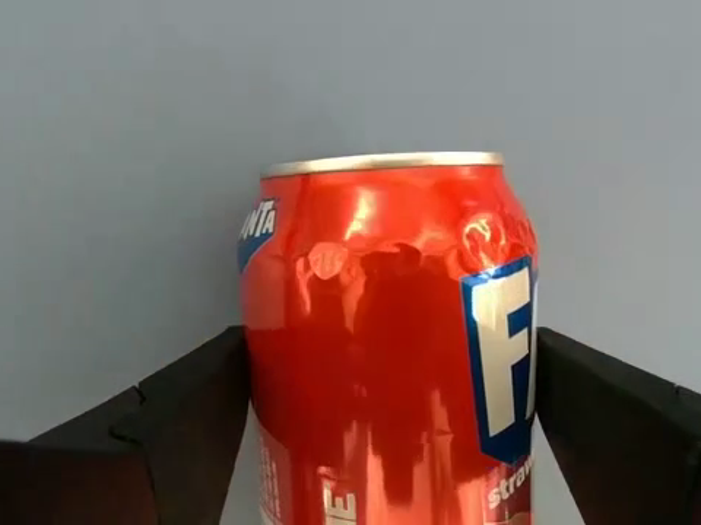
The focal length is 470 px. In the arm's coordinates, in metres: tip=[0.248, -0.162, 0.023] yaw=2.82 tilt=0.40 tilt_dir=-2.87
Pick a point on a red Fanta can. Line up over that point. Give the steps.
Red Fanta can: at (384, 343)
Going straight down, the gripper lands at: (389, 349)
Error right in the picture ~ -0.012 m
Error up in the picture ~ 0.010 m
Picture right, in the arm's axes = (cos(yaw), sin(yaw)) = (cos(2.82), sin(2.82)) = (-0.949, 0.316)
Picture up, in the arm's axes = (-sin(yaw), cos(yaw)) = (-0.316, -0.949)
Move = error right * picture right + error up * picture up = -0.012 * (-0.949, 0.316) + 0.010 * (-0.316, -0.949) = (0.008, -0.013) m
Goal = tip + move = (0.248, -0.162) + (0.008, -0.013) = (0.256, -0.175) m
Length of the move = sqrt(0.008**2 + (-0.013)**2) = 0.015 m
Lined up before moving (within 0.02 m)? 0.015 < 0.02, so yes
